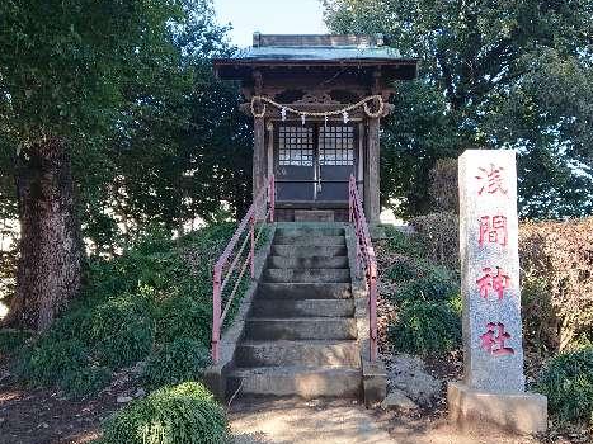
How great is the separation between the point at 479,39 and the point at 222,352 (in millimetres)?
15120

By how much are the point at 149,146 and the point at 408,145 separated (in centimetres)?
767

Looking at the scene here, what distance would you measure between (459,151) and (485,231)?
38.9 feet

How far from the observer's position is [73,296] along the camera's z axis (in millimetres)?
8739

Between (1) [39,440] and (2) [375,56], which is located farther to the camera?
(2) [375,56]

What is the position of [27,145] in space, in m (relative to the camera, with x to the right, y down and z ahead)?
(-3.64, -1.04, 7.60)

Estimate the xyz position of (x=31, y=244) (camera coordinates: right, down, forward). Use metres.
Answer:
(-4.10, 0.34, 8.68)

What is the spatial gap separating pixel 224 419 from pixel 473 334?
2.39m

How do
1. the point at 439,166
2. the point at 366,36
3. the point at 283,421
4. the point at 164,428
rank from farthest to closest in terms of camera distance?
1. the point at 366,36
2. the point at 439,166
3. the point at 283,421
4. the point at 164,428

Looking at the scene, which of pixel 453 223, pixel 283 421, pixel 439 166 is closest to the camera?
pixel 283 421

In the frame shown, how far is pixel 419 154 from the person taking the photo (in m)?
17.1

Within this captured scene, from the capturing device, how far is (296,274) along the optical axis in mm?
8239

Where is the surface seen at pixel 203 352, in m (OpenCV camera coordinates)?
(-1.01, 1.43, 6.09)

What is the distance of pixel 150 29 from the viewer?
784 cm

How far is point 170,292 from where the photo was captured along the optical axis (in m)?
8.39

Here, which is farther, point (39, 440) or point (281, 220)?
point (281, 220)

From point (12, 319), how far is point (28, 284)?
621mm

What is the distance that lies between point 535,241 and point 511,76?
12796 millimetres

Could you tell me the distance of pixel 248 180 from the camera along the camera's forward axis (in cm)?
1816

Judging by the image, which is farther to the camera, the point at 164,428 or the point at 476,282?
the point at 476,282

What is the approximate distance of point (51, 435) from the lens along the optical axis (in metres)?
5.33

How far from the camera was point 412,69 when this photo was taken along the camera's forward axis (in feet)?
38.8

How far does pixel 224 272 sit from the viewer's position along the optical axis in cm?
863
